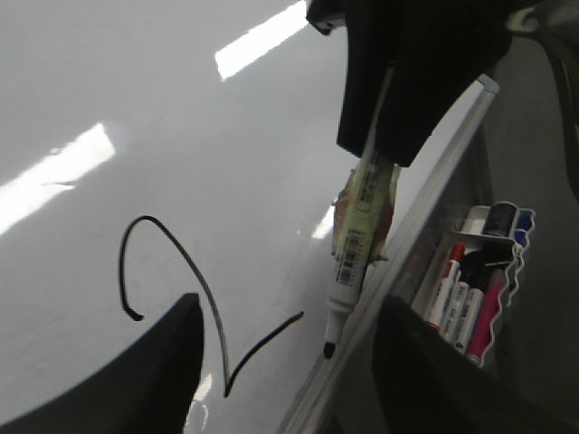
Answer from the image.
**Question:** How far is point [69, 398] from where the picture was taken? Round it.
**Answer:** 3 inches

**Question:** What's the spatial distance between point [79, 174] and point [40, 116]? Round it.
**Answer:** 2 inches

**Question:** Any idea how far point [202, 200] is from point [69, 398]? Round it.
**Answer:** 10 inches

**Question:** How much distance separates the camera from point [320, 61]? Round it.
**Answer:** 18 inches

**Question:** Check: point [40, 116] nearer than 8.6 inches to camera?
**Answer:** No

